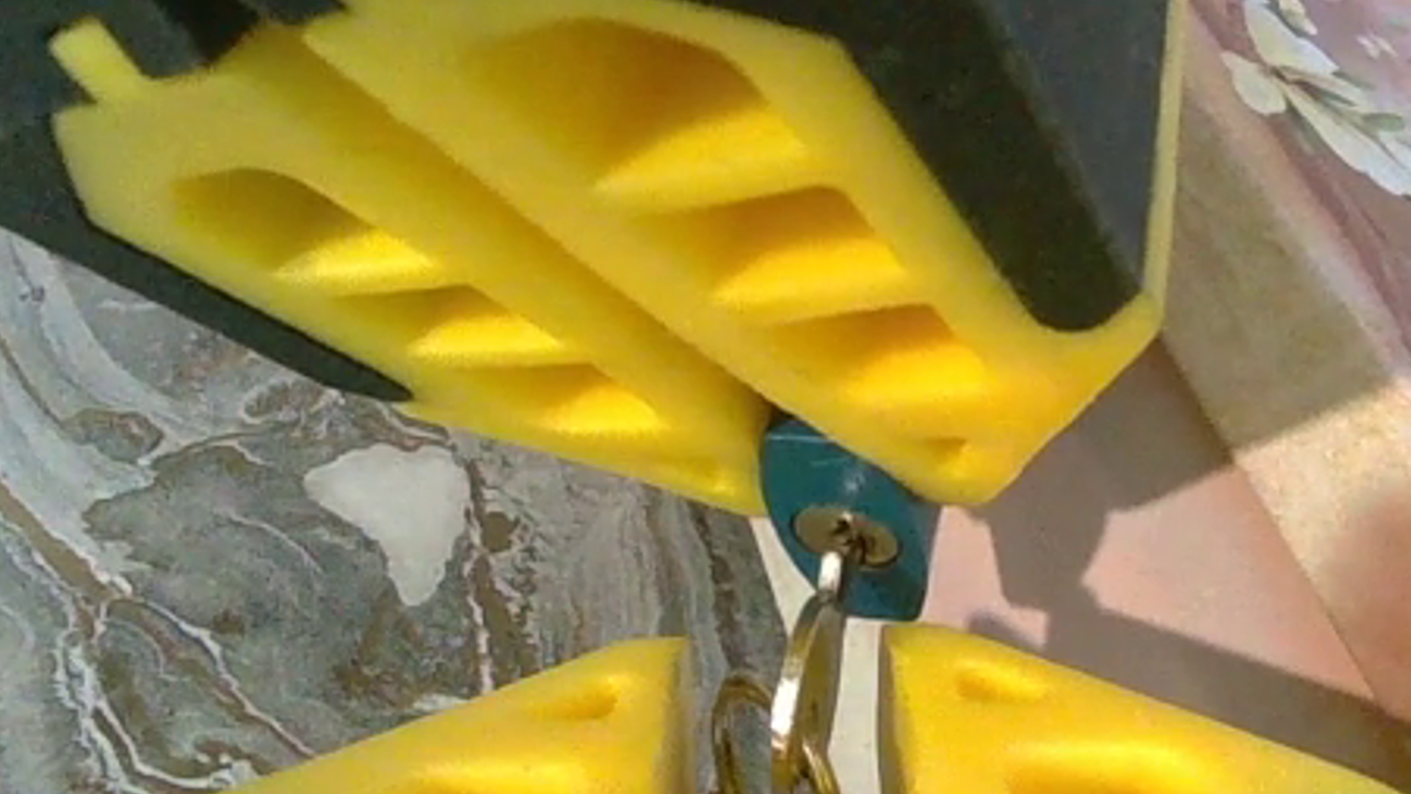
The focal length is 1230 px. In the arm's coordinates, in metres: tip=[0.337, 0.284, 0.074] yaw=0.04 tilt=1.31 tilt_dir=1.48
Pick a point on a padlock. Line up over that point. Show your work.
Padlock: at (845, 525)
Spot straight below the gripper: (790, 690)
Error right in the picture: about -0.003 m
Error up in the picture: about 0.004 m
Picture right, in the arm's axes = (cos(yaw), sin(yaw)) = (cos(0.04), sin(0.04)) = (0.999, 0.040)
Picture up, in the arm's axes = (-sin(yaw), cos(yaw)) = (-0.040, 0.999)
Move = error right * picture right + error up * picture up = -0.003 * (0.999, 0.040) + 0.004 * (-0.040, 0.999) = (-0.003, 0.004) m
Target = tip + move = (0.337, 0.284) + (-0.003, 0.004) = (0.334, 0.288) m
Length of the move = sqrt((-0.003)^2 + 0.004^2) = 0.005 m
Lined up already (within 0.02 m)? 0.005 < 0.02, so yes
